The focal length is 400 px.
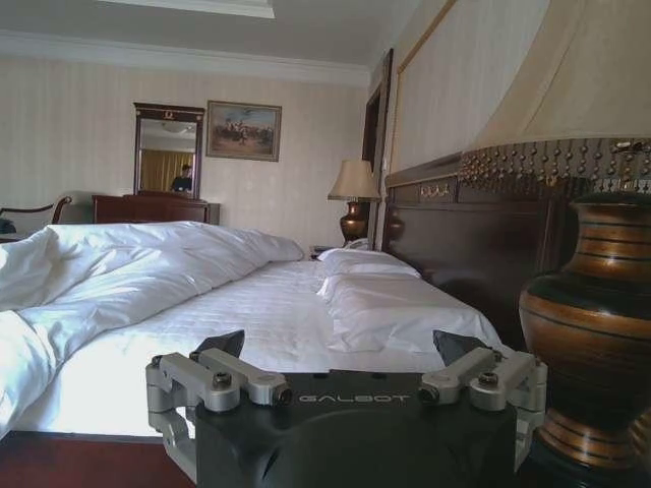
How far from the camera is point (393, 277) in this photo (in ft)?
5.32

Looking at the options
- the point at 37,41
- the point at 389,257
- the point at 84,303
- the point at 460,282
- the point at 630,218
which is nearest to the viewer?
the point at 630,218

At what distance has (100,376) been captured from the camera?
3.029ft

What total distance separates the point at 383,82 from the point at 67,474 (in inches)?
130.04

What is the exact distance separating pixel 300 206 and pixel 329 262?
2198 millimetres

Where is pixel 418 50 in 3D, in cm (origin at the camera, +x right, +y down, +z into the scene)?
(60.8, -122.5, 246.4)

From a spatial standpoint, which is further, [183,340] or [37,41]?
[37,41]

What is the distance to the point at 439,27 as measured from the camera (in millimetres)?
2076

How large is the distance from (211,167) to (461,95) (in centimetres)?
329.0

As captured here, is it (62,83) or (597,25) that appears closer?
(597,25)

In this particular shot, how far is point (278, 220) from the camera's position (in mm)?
4539

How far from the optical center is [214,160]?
443.0cm

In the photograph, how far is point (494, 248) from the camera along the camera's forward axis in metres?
1.24

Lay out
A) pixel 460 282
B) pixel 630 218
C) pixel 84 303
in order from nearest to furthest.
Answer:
pixel 630 218
pixel 84 303
pixel 460 282

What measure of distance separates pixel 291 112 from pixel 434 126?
2.69m

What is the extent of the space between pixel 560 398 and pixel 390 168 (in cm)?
263.0

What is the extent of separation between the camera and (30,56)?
4.22 metres

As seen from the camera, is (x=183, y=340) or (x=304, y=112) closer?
(x=183, y=340)

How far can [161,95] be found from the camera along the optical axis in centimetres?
432.6

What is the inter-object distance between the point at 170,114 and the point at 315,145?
5.287ft

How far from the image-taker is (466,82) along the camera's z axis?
5.478 ft

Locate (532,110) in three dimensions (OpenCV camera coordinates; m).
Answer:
(0.267, -0.172, 0.498)

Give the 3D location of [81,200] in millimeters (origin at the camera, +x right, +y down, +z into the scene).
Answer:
(-2311, -446, 3828)
